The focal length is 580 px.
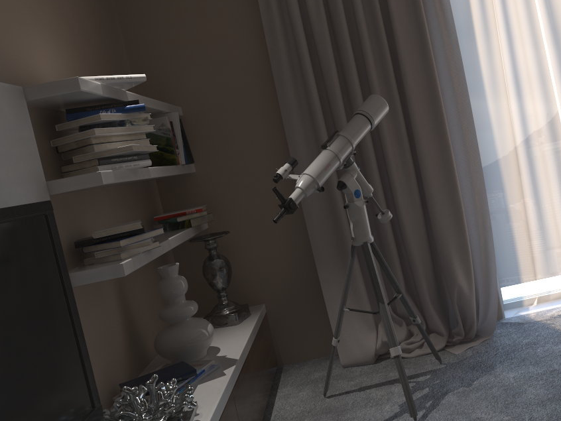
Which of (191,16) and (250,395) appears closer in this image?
(250,395)

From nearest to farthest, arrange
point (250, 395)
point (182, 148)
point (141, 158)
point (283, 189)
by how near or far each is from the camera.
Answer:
point (141, 158)
point (250, 395)
point (182, 148)
point (283, 189)

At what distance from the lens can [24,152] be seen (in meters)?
2.03

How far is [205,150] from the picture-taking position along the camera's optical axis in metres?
3.42

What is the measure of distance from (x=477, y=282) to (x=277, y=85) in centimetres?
159

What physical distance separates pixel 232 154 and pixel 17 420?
2.12m

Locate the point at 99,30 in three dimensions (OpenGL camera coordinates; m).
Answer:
(-0.89, 0.90, -3.06)

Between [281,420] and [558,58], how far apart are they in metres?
2.47

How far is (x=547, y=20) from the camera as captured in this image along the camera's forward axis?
3149mm

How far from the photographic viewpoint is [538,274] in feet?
10.8

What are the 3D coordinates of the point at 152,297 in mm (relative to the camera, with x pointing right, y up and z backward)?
(-624, -430, -3034)

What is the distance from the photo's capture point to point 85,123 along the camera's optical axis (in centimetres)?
224

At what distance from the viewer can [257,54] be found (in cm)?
334

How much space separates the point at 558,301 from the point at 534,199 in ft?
2.04

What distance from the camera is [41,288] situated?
169cm

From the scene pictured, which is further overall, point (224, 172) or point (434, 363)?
point (224, 172)

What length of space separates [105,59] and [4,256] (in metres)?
1.75

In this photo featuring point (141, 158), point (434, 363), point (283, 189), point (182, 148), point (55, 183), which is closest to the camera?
point (55, 183)

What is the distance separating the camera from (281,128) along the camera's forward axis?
3364mm

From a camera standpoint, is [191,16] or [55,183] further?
[191,16]

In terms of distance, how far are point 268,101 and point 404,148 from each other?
2.70 feet

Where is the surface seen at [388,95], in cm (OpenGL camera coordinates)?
(60, 63, -316)

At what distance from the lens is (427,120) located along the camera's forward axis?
3.12 m
